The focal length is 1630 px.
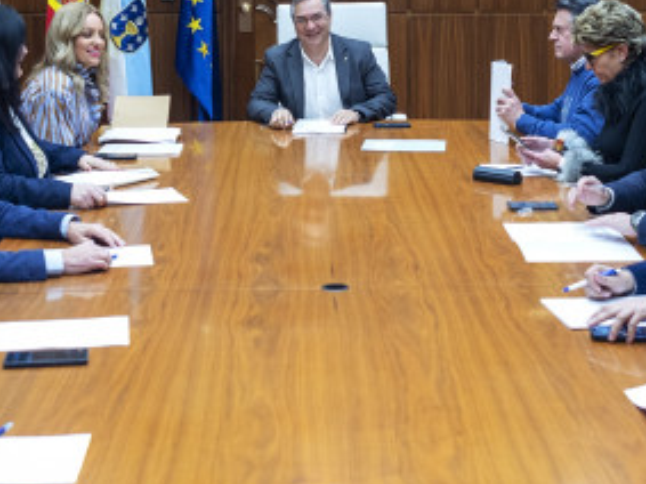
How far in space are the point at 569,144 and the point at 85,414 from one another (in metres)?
3.16

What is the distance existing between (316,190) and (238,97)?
4.99 m

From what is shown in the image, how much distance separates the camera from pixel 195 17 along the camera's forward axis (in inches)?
390

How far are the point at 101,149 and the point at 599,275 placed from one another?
3350 mm

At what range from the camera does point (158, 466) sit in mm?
2643

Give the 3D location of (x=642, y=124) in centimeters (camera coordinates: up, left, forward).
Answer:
(43, -116, 595)

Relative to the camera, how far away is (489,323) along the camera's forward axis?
3.61 m

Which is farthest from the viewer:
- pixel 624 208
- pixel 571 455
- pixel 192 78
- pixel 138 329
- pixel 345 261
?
pixel 192 78

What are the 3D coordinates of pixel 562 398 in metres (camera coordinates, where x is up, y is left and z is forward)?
(-0.29, -0.44, 3.02)

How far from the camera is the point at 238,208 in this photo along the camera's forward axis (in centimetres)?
524

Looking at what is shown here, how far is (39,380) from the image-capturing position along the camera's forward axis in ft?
10.4

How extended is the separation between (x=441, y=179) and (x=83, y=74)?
6.09ft

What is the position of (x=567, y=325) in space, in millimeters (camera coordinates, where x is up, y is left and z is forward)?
(-183, -535, 3578)

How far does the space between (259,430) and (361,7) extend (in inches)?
230

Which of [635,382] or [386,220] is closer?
[635,382]

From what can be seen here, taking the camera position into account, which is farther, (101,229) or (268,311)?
(101,229)

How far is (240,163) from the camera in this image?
633 cm

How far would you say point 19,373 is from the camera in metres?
3.22

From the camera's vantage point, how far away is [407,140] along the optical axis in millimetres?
6971

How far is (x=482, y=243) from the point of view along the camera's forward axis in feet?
15.0

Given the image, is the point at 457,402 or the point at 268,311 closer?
the point at 457,402

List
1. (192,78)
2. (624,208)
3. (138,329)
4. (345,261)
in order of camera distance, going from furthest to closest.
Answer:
(192,78), (624,208), (345,261), (138,329)

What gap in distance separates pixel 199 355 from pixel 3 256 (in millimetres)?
995
